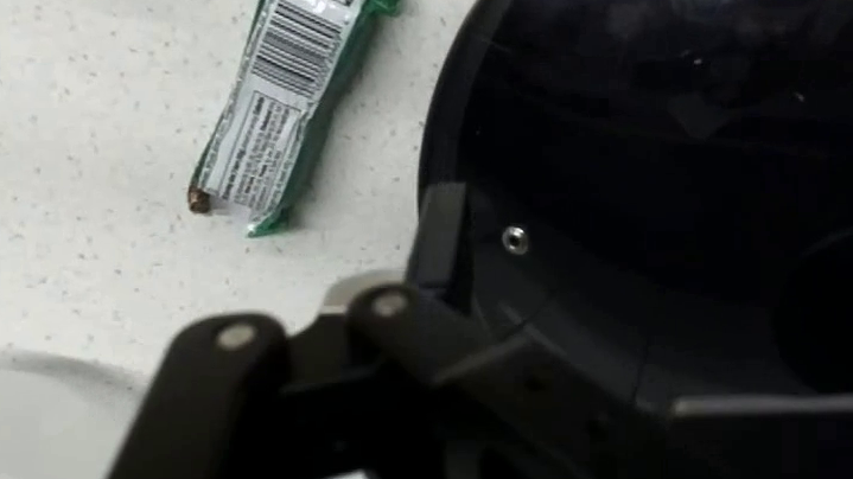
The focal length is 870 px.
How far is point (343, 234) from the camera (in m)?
0.377
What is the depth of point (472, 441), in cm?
9.1
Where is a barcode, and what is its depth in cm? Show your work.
Pixel: (298, 45)
Edge pixels: (282, 87), (310, 15)
Span in the image = √((310 - 282)² + (87 - 15)²) = 77 px
Physical span ≈ 3.0 cm
Depth = focal length × physical span / span in the image = 870 × 3.0 / 77 = 33.9 cm
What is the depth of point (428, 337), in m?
0.104
